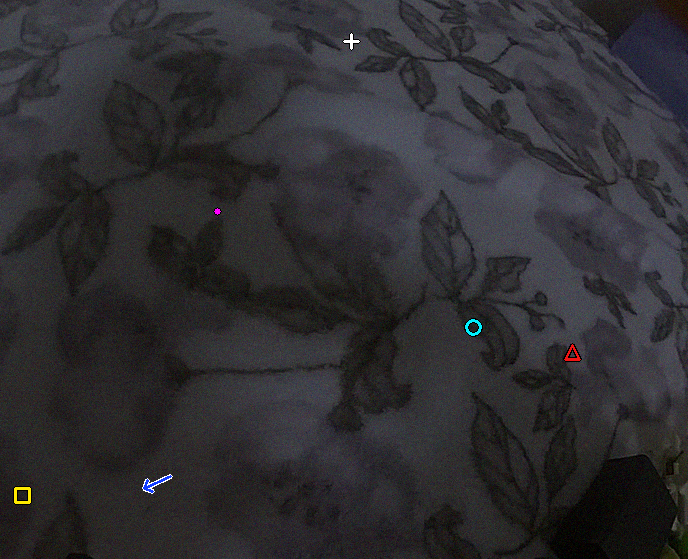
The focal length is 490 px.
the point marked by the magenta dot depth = 0.19 m.
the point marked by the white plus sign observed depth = 0.25 m.
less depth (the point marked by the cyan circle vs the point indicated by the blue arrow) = The point indicated by the blue arrow.
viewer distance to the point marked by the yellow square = 0.12 m.
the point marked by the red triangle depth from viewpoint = 0.21 m.
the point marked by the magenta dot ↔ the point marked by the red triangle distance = 0.16 m.
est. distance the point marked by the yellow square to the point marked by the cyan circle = 0.18 m.
